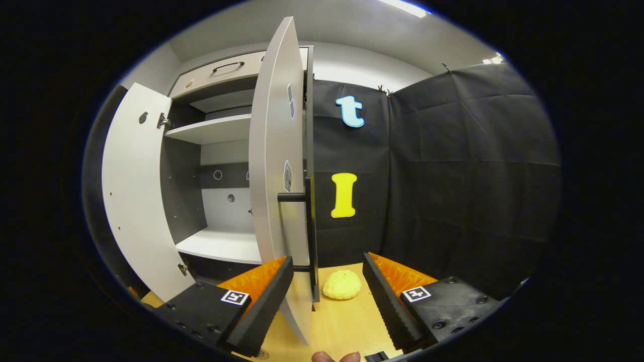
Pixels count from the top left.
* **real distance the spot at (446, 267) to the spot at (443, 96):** 1.107 meters
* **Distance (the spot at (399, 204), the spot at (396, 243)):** 0.332 meters
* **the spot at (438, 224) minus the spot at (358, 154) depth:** -0.360 meters
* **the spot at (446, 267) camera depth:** 0.586 meters
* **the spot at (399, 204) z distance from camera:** 1.017 meters
